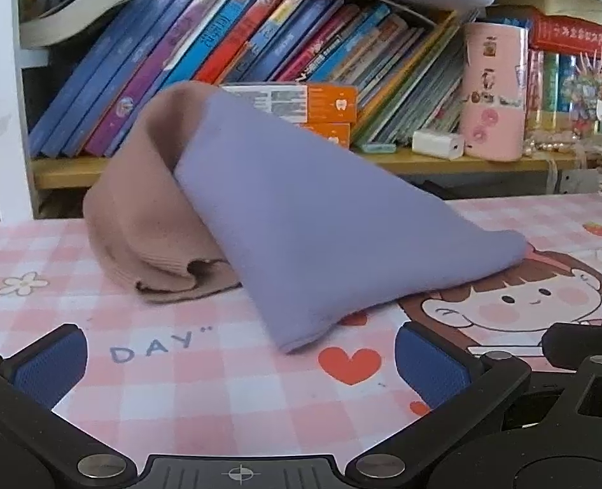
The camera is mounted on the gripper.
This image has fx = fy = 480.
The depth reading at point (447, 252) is 34.6 centimeters.
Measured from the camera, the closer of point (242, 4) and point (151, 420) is point (151, 420).
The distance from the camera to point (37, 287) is 30.3 centimeters.
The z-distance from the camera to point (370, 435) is 20.0 centimeters.
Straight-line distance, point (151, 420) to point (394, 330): 15.0 centimeters.
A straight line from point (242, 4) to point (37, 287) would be 36.3 centimeters long.
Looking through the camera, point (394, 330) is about 28.1 centimeters away.
